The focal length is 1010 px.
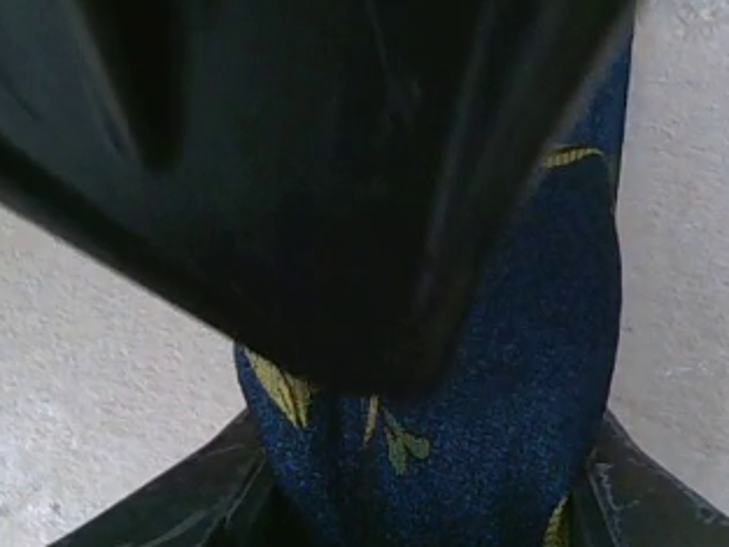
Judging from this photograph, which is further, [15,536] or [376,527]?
[15,536]

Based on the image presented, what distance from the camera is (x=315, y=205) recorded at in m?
0.076

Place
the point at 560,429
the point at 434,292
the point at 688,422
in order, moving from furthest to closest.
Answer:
the point at 688,422 > the point at 560,429 > the point at 434,292

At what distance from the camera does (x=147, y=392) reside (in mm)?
164

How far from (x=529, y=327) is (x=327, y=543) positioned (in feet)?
0.106

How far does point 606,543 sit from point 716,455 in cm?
7.8

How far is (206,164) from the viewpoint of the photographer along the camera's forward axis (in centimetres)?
7.3

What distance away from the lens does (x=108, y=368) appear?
16.5cm

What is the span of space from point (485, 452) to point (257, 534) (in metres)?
0.034

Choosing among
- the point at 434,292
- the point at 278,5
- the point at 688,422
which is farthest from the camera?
the point at 688,422

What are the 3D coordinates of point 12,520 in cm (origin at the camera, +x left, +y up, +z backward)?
(5.4, -3.8, -16.8)

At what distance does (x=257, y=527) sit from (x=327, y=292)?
22 mm

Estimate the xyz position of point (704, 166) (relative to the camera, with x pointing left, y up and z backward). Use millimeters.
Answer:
(-53, 17, -151)

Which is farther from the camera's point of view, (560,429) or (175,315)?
(175,315)

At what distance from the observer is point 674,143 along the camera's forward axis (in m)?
0.151

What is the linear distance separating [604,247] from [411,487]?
36 millimetres

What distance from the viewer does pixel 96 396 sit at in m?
0.165

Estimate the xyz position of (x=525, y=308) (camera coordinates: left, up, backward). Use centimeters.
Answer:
(-1.9, -0.4, -11.4)

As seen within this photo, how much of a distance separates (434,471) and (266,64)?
0.060 meters

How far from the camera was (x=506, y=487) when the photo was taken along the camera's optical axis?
0.113m

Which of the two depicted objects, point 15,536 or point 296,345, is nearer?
point 296,345

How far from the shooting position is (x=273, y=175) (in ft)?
0.242

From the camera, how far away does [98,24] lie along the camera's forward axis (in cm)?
6.3
